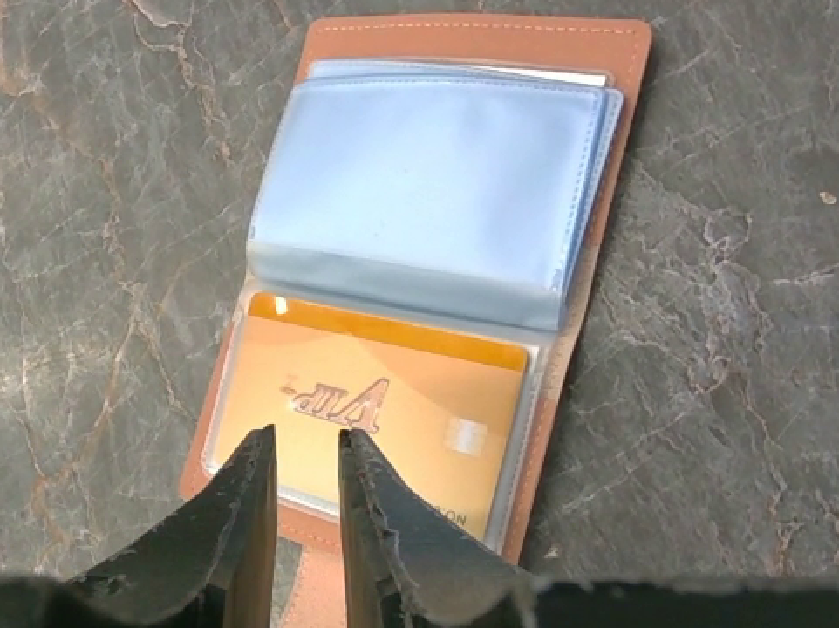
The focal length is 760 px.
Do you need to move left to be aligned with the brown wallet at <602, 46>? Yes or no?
no
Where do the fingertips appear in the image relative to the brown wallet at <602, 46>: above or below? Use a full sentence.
The fingertips appear below the brown wallet at <602, 46> in the image.
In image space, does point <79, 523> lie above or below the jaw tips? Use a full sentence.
In the camera image, point <79, 523> is below the jaw tips.
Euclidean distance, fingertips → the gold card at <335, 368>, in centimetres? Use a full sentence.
The separation between the fingertips and the gold card at <335, 368> measures 6.8 cm.
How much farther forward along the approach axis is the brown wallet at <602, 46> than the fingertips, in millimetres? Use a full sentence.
Along the tool axis, the brown wallet at <602, 46> sits beyond the tool tip by 105 mm.
